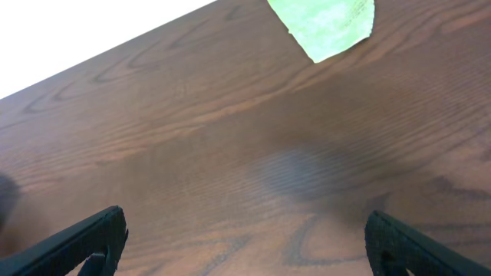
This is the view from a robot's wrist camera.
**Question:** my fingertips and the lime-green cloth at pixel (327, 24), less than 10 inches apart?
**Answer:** No

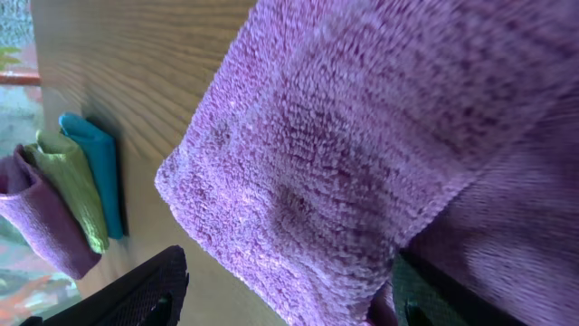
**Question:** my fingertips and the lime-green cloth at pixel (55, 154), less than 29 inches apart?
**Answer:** Yes

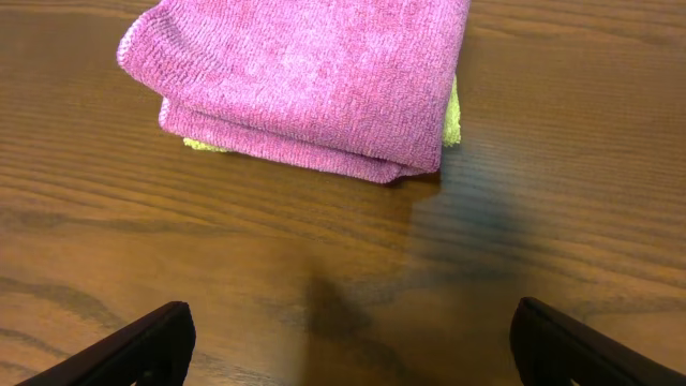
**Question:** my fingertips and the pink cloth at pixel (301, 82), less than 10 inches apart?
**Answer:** Yes

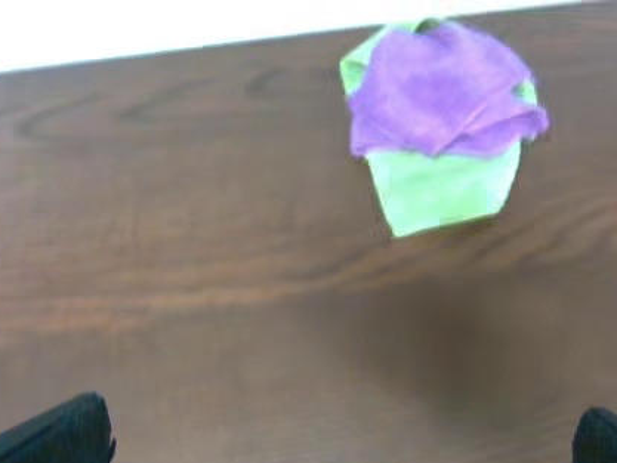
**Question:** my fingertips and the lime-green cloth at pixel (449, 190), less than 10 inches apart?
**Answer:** No

